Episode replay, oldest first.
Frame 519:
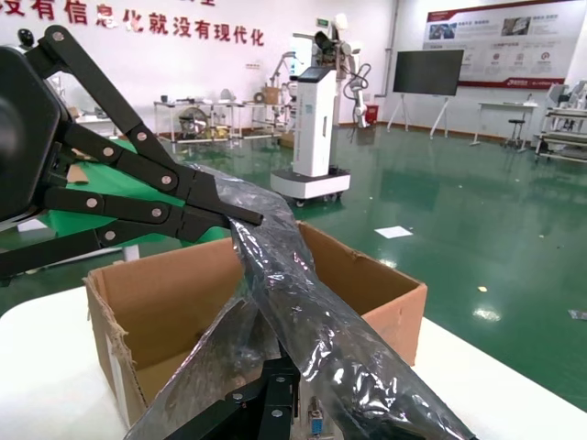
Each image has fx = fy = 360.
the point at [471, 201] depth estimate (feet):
11
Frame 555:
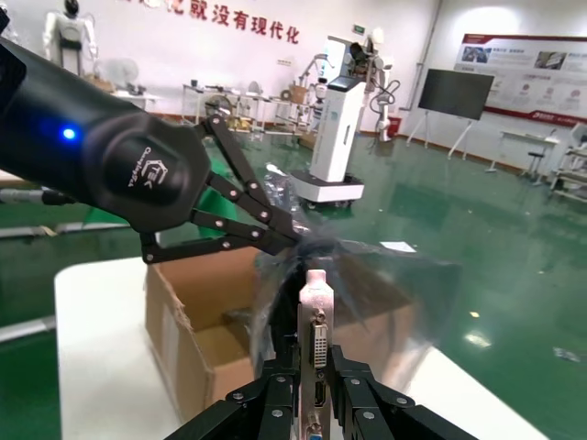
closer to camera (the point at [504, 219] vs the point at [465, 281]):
point at [465, 281]
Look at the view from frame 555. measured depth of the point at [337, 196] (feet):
11
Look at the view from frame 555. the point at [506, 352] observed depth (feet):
6
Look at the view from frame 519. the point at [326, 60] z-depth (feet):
10
